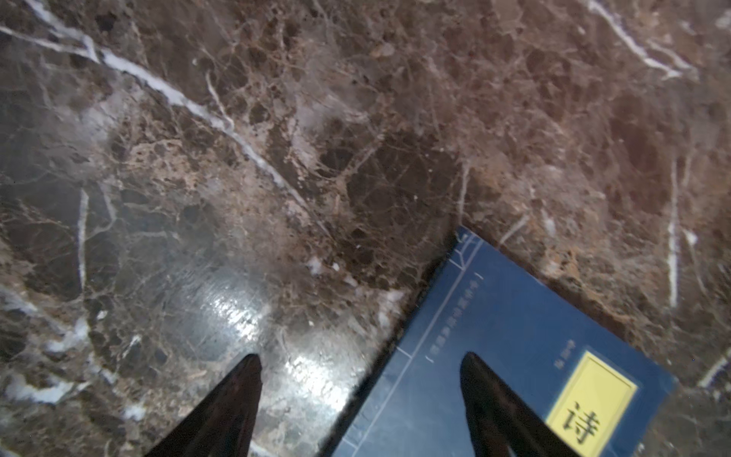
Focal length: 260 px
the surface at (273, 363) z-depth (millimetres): 129
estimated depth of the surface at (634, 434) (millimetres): 132
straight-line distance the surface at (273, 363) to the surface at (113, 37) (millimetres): 161
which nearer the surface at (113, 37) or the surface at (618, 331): surface at (113, 37)
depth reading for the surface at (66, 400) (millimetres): 118
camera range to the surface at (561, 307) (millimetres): 135
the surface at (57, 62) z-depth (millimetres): 114
